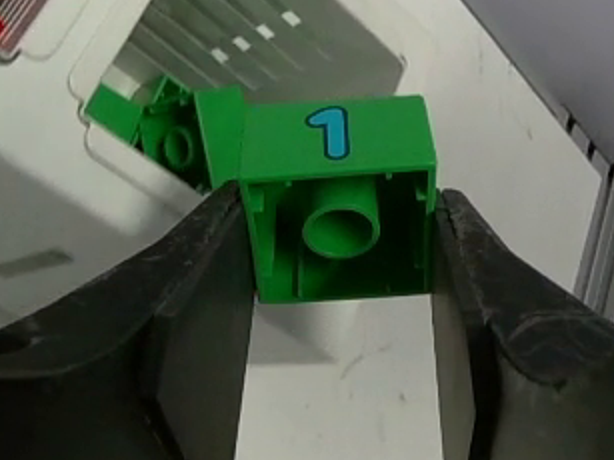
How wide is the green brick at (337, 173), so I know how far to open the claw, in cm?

about 3.2 cm

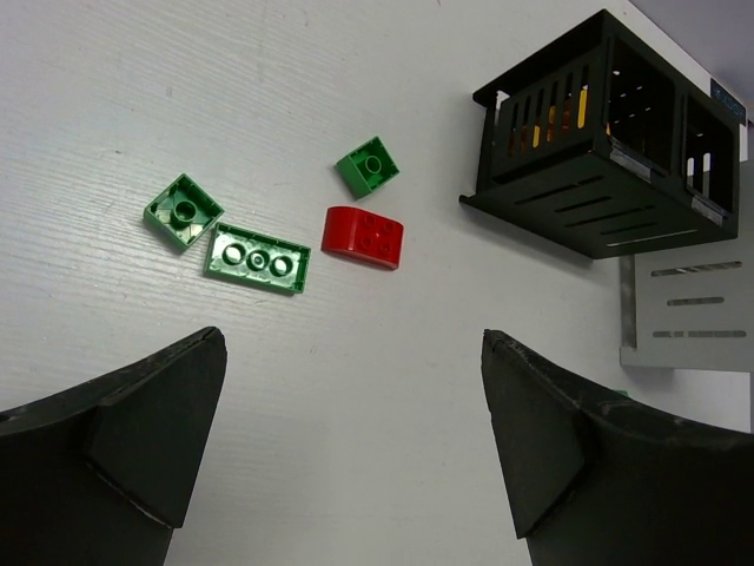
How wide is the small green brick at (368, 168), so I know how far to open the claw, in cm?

about 3.8 cm

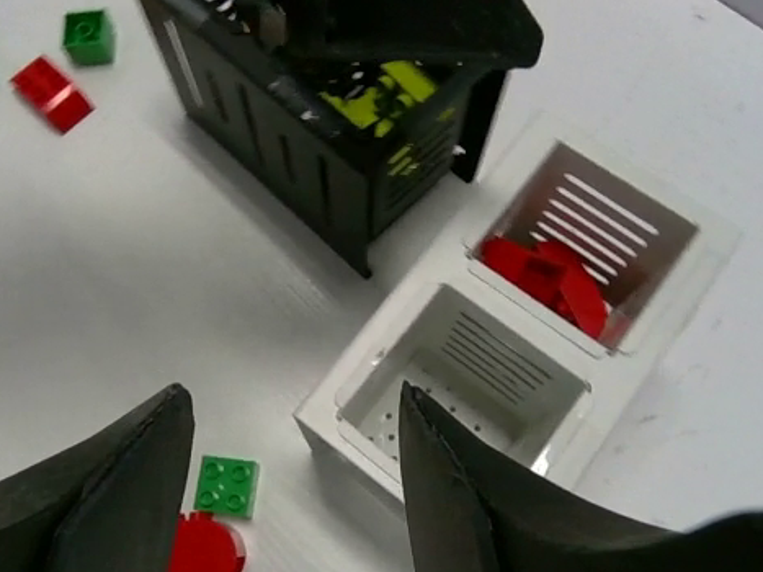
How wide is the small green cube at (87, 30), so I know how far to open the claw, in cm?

about 3.9 cm

